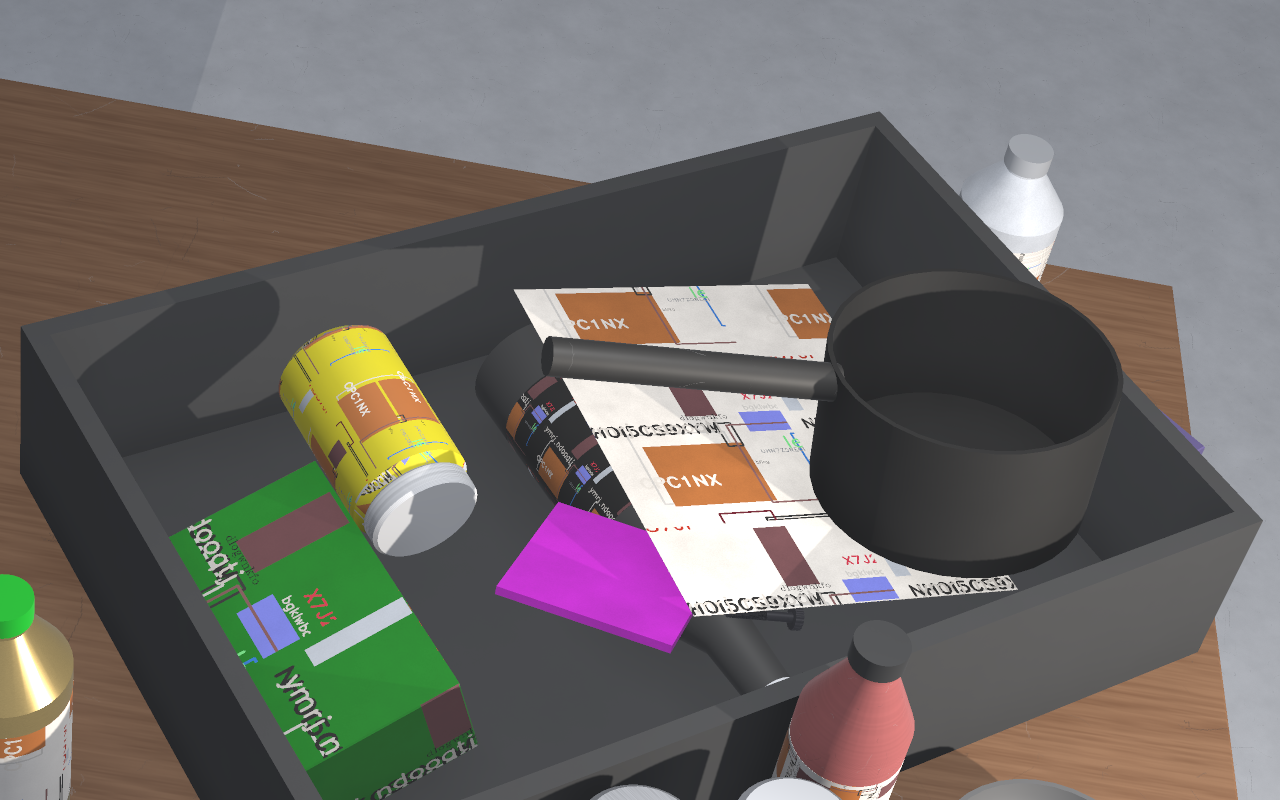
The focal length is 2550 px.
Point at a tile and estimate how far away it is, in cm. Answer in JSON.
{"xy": [599, 578], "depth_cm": 140.6}
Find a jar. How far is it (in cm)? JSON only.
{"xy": [377, 439], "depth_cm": 139.0}
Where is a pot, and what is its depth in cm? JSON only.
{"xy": [937, 386], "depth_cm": 157.1}
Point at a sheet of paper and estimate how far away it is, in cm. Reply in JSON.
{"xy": [726, 451], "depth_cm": 150.8}
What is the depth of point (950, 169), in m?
3.185
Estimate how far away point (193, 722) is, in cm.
134.2
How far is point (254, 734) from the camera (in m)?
1.259
